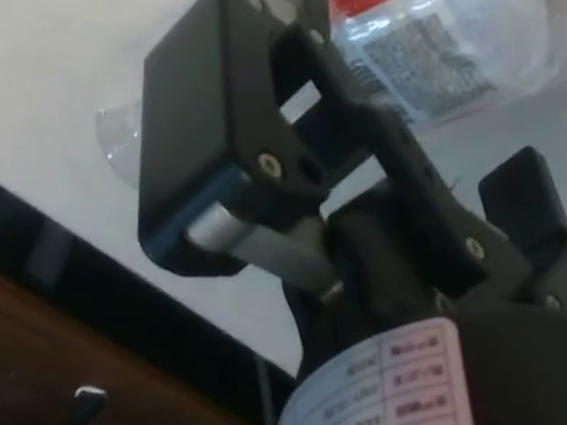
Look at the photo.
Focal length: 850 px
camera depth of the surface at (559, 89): 0.319 m
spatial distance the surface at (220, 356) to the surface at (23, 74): 0.451 m
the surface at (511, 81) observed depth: 0.235 m
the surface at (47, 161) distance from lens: 0.442 m
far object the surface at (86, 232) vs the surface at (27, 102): the surface at (86, 232)
